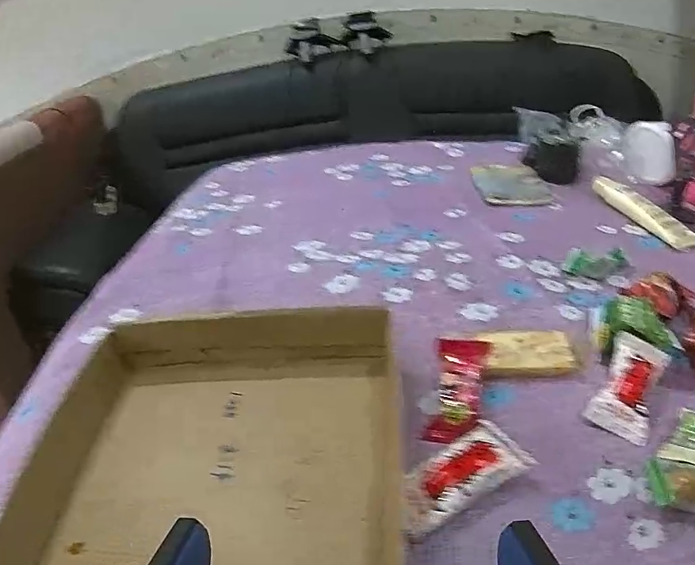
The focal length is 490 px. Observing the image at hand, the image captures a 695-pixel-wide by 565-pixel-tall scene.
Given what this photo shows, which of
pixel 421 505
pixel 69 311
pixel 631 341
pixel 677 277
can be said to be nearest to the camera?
pixel 421 505

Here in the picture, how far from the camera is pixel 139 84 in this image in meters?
1.644

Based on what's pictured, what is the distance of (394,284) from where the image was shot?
390 mm

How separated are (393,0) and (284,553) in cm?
172.2

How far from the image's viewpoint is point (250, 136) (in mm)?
1505

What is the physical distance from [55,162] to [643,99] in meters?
1.938

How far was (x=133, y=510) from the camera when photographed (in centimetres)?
22.6

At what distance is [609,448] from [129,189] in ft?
5.375

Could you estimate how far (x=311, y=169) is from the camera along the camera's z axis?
67.7cm

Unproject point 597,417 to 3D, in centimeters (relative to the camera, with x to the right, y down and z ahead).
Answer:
(14.5, 7.1, 24.6)

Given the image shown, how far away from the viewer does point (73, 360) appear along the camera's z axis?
35.3cm

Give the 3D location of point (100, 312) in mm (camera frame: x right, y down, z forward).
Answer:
(-227, 18, 409)

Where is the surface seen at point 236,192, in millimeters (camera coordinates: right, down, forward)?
(-146, -124, 634)

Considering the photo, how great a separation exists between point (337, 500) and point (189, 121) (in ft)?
4.979

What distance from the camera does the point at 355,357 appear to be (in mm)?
314

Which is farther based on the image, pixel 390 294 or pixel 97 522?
pixel 390 294

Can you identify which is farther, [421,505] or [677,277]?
[677,277]

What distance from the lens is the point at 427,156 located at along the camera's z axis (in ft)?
2.179

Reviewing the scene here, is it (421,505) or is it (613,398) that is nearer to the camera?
(421,505)

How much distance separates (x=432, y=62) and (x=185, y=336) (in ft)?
4.561

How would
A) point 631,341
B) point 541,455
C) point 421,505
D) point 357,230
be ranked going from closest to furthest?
1. point 421,505
2. point 541,455
3. point 631,341
4. point 357,230

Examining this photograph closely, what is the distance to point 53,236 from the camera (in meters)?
1.316

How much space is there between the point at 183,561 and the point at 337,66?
1.548 m
